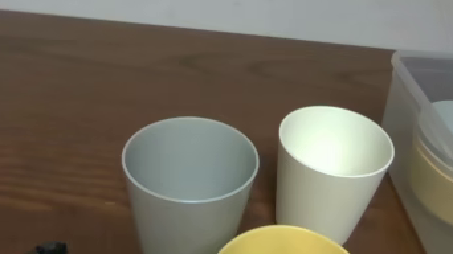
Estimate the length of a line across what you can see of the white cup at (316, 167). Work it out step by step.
True size ≈ 6.4 cm
Endpoints: (279, 155), (376, 188)
Apparent size = √((376 - 279)² + (188 - 155)²) = 102 px
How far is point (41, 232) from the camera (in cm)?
29.1
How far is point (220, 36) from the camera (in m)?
0.592
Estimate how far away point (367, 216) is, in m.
0.345
